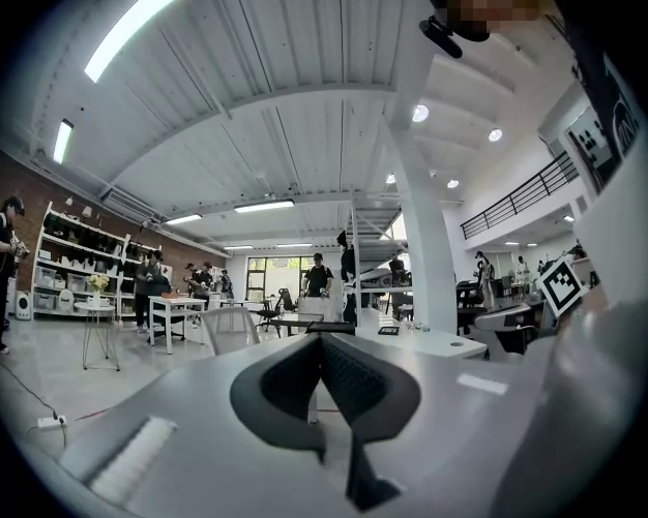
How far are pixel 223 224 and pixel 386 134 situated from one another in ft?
15.16

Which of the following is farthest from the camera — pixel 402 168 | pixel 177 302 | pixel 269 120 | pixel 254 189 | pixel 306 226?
pixel 306 226

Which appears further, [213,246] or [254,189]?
[213,246]

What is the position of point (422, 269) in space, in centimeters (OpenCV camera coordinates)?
(70.3, 7.4, 100.9)

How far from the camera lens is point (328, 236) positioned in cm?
485.7

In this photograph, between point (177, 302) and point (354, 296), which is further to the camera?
point (177, 302)

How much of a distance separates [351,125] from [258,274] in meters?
4.51

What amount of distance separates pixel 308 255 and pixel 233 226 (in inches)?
99.84

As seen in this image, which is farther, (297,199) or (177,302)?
(297,199)

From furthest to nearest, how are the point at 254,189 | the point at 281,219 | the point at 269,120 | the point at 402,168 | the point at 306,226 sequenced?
the point at 306,226 → the point at 281,219 → the point at 254,189 → the point at 269,120 → the point at 402,168

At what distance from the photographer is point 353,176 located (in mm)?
2591

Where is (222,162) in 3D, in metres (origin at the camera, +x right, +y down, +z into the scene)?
(-1.642, -1.564, 2.009)

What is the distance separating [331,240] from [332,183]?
7.838ft

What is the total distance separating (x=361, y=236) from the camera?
2408mm

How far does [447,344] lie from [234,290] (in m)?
5.28

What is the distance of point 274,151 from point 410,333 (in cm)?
264.4

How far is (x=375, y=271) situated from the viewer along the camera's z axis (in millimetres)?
1760

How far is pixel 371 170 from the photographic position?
2.37m

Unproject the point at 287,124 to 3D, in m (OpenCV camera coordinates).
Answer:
(-0.452, -1.695, 1.569)

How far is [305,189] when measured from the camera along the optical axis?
9.648ft

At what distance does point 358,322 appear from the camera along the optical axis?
1.18m

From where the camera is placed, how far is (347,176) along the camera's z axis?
258.6 centimetres

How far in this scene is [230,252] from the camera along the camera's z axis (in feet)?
15.54
